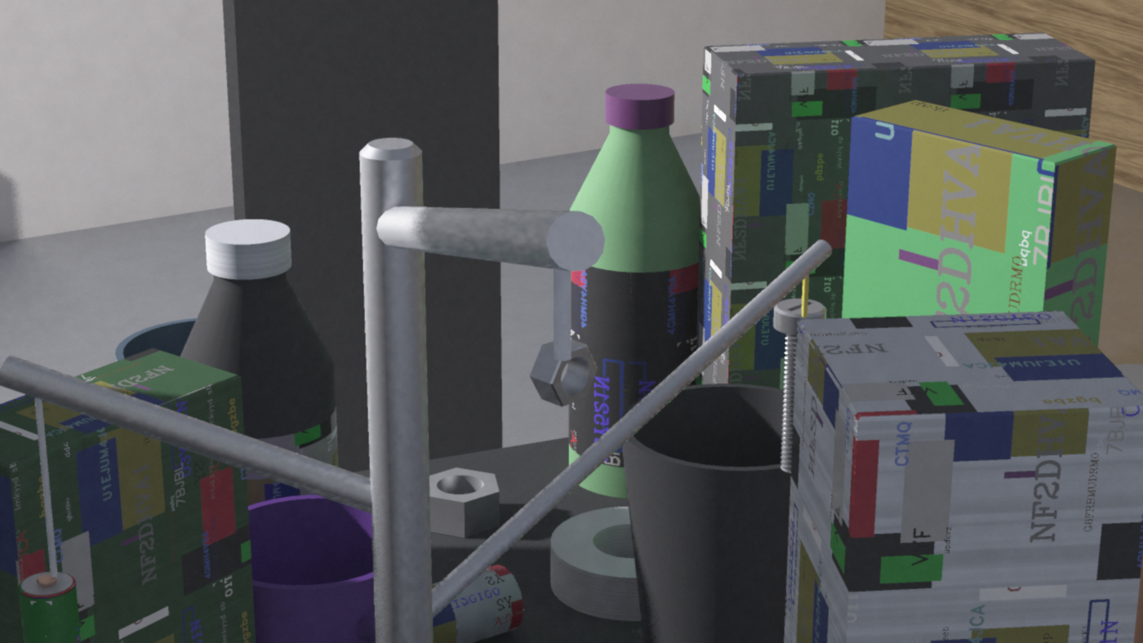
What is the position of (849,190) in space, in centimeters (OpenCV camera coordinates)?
(10.7, -5.0, 81.1)

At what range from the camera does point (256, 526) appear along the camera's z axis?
730 mm

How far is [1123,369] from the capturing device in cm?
73.3

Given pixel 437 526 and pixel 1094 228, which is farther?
pixel 437 526

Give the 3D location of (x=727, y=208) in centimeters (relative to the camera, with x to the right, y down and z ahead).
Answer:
(6.4, -4.6, 86.5)

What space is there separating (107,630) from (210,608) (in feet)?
0.14

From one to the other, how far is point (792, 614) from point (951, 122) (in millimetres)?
285

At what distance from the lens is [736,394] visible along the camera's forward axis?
2.561 ft

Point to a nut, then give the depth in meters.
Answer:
[573,379], 0.353 meters

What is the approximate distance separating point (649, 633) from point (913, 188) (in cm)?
19.2

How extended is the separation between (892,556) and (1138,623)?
9.04 inches

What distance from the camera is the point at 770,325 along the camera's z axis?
87.6 centimetres

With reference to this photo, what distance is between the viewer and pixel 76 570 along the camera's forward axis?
60.1 cm

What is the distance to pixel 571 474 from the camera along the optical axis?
550 mm

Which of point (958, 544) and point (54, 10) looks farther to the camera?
point (54, 10)

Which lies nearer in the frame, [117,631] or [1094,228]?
[117,631]

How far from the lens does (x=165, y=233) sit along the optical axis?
4022 mm

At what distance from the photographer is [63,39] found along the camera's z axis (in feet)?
12.85
